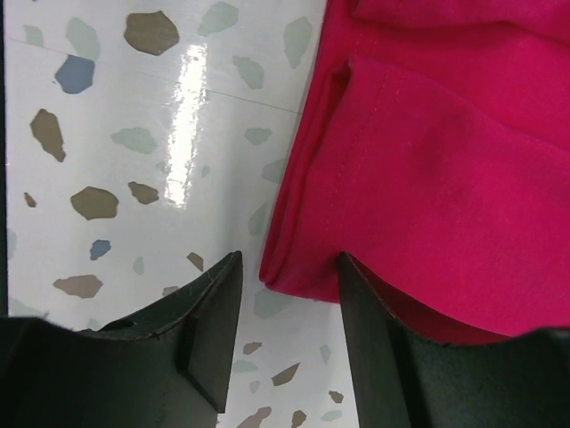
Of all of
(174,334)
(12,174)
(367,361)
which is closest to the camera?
(174,334)

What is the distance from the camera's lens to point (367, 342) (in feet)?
0.31

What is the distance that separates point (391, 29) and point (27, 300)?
19.1 centimetres

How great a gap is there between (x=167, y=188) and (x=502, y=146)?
0.443 ft

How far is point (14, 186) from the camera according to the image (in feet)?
0.46

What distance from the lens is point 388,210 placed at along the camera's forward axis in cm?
14.5

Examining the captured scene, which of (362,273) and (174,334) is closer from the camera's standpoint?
(174,334)

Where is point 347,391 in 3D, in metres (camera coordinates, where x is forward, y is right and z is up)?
(0.185, 0.030, -0.091)

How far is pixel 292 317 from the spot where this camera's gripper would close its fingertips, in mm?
35

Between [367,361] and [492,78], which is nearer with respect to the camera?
[367,361]

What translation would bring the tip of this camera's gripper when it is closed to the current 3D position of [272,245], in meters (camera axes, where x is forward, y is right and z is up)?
(0.001, -0.007, 0.007)

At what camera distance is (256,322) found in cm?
16.7

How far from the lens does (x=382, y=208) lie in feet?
0.47

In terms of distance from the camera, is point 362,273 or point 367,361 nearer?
point 367,361

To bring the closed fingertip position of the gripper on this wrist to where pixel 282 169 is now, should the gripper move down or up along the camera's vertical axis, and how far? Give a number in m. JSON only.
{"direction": "up", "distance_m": 0.038}

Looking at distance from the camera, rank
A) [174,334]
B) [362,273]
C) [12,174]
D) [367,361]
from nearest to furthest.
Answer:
[174,334], [367,361], [362,273], [12,174]

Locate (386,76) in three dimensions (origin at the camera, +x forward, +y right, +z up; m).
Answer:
(0.120, 0.032, 0.049)

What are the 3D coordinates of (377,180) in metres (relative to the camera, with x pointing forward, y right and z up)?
(0.140, 0.034, 0.016)

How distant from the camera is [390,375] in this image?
7.2 centimetres

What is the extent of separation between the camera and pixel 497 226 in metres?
0.15

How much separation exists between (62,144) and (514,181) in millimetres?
183

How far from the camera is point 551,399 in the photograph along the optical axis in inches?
1.30

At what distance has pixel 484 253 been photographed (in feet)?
0.51

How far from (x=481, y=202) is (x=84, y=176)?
16.4cm

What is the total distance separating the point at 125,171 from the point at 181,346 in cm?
9.5

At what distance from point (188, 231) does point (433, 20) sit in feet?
0.40

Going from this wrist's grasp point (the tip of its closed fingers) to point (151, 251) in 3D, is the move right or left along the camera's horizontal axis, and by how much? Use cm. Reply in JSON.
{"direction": "left", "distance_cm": 6.0}
